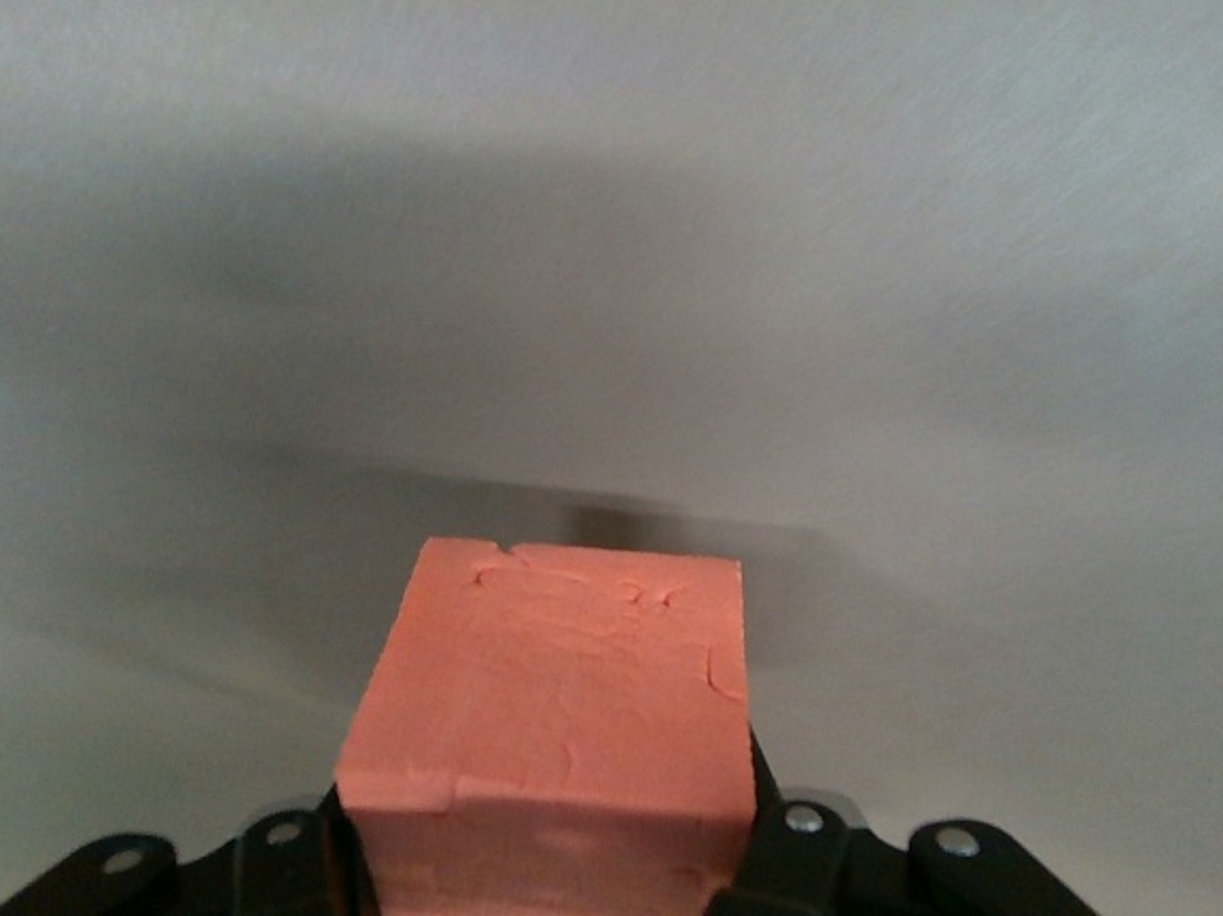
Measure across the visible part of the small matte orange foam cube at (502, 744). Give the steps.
True size ≈ 5.8 cm
Edge pixels: (346, 744), (749, 744)
Size in pixels = 749 - 346 = 403 px
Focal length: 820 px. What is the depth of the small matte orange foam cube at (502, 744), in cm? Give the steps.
Depth = focal length · true size / size in pixels = 820 · 5.8 / 403 = 11.8 cm
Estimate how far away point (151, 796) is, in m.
0.248
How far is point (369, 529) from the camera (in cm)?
20.8
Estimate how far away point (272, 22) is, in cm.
17.7
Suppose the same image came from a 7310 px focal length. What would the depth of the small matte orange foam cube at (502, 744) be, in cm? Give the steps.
Depth = focal length · true size / size in pixels = 7310 · 5.8 / 403 = 105.2 cm
